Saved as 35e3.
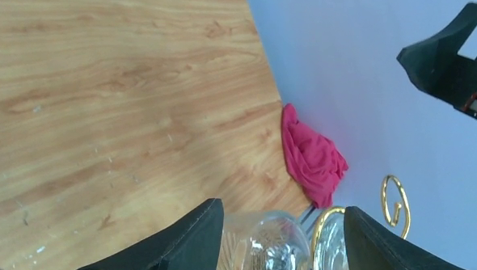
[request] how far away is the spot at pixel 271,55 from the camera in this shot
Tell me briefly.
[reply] 34.8 inches.
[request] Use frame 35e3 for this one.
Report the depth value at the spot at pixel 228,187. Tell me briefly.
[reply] 24.3 inches or so.
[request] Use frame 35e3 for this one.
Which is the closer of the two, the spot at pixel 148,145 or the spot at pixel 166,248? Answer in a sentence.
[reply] The spot at pixel 166,248 sits closer.
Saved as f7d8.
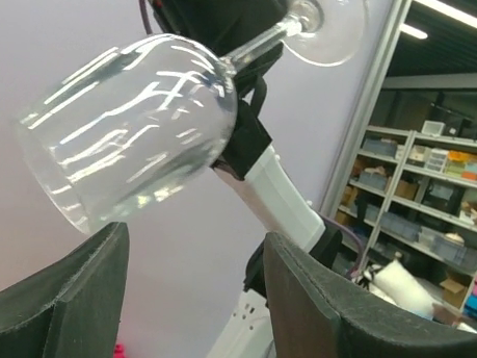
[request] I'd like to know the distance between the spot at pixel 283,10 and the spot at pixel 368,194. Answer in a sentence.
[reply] The distance is about 234.6 inches.
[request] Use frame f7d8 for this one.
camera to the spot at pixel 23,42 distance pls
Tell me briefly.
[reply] About 28.6 inches from the camera.
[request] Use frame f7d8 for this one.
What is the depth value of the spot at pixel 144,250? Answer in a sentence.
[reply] It's about 33.6 inches away.
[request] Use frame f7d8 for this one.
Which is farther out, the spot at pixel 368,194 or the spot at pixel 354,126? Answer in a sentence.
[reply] I think the spot at pixel 368,194.
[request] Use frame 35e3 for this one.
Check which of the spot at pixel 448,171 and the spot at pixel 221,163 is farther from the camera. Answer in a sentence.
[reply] It's the spot at pixel 448,171.
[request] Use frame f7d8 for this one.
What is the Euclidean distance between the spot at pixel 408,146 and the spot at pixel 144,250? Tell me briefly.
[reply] roughly 205.2 inches
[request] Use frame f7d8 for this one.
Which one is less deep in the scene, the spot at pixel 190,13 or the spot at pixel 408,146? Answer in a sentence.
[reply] It's the spot at pixel 190,13.
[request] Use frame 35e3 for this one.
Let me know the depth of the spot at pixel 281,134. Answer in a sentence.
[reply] It's roughly 31.3 inches from the lens.
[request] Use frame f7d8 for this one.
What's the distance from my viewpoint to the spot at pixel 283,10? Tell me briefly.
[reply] Somewhere near 10.7 inches.
